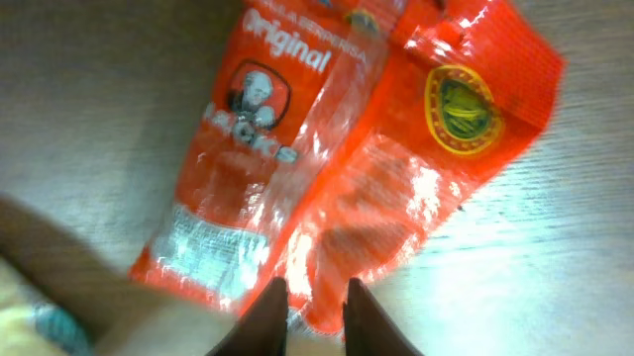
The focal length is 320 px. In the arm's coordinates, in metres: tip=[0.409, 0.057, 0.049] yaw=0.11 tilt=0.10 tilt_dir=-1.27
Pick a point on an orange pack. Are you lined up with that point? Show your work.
Orange pack: pixel (275, 219)
Where the gripper would land: (312, 238)
Gap right in the picture ≈ -0.012 m
Gap up in the picture ≈ 0.010 m
Picture right, in the arm's axes = (cos(yaw), sin(yaw)) = (cos(0.11), sin(0.11)) = (0.994, 0.110)
Picture up, in the arm's axes = (-sin(yaw), cos(yaw)) = (-0.110, 0.994)
Move = gap right · picture right + gap up · picture up = -0.012 · (0.994, 0.110) + 0.010 · (-0.110, 0.994) = (-0.013, 0.009) m
Goal = tip + move = (0.409, 0.057) + (-0.013, 0.009) = (0.396, 0.066) m
Distance to move = √((-0.013)² + 0.009²) = 0.016 m
Lined up (within 0.02 m)? 0.016 < 0.02, so yes
